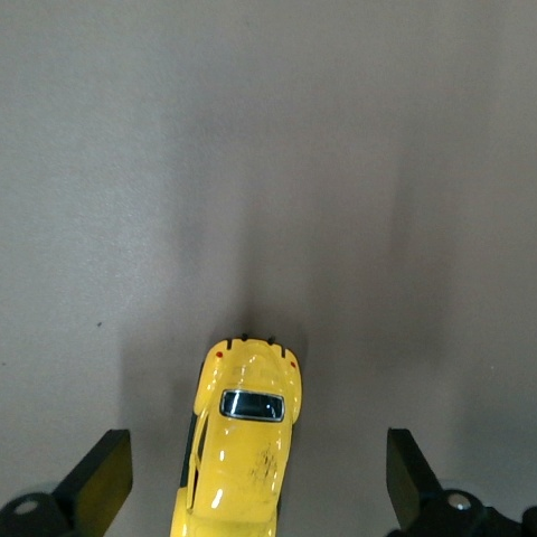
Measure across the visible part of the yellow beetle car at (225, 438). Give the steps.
True span ≈ 4.1 cm
Edge pixels: (190, 432), (289, 451)
Span in the image = √((289 - 190)² + (451 - 432)²) = 101 px
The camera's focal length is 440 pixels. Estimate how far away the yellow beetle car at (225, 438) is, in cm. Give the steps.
Distance from the camera = focal length · true span / span in the image = 440 · 4.1 / 101 = 17.9 cm
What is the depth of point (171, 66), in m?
0.179
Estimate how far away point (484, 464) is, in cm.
22.2
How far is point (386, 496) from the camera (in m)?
0.216
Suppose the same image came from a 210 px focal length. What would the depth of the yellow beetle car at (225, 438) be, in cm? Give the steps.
Distance from the camera = focal length · true span / span in the image = 210 · 4.1 / 101 = 8.5 cm
